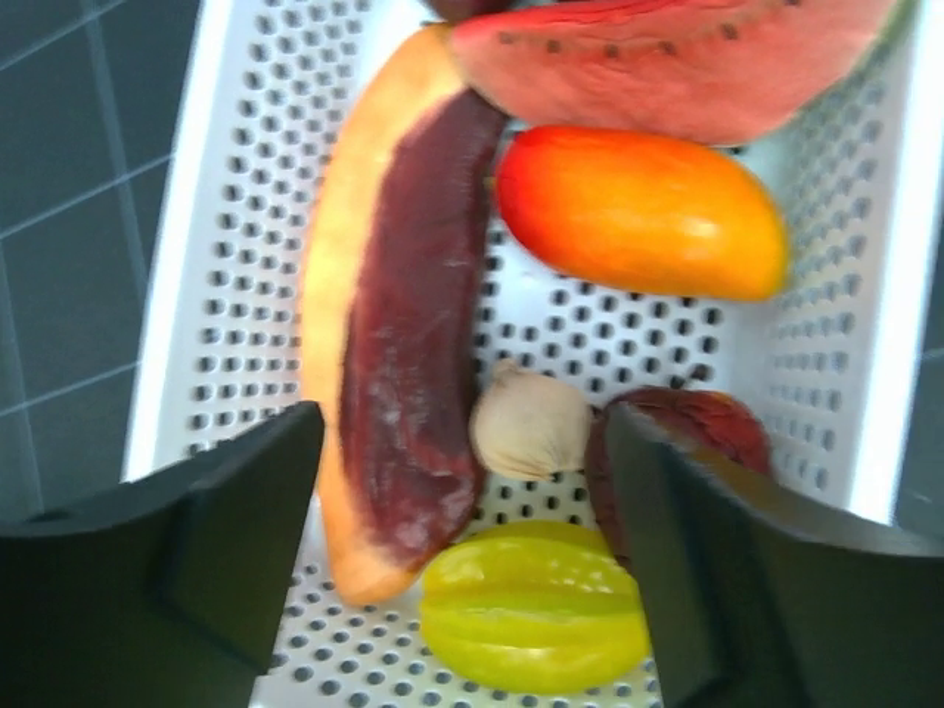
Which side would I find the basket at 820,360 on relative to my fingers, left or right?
Right.
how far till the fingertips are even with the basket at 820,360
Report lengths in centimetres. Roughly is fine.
4 centimetres.
